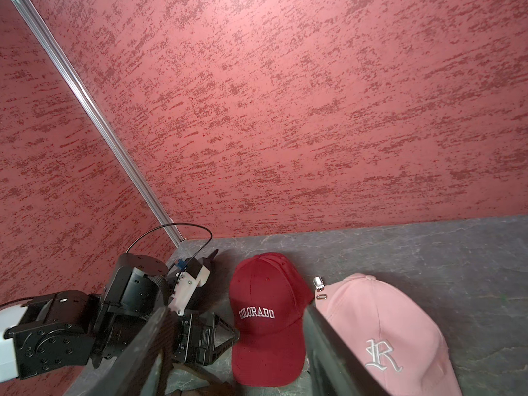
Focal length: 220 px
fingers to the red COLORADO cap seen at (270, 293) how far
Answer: Around 38.5cm to the red COLORADO cap seen at (270, 293).
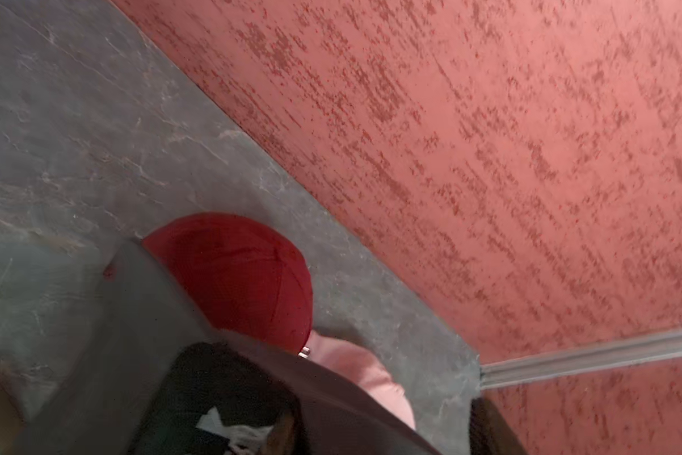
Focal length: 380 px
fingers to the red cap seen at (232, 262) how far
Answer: Around 27.9cm to the red cap seen at (232, 262).
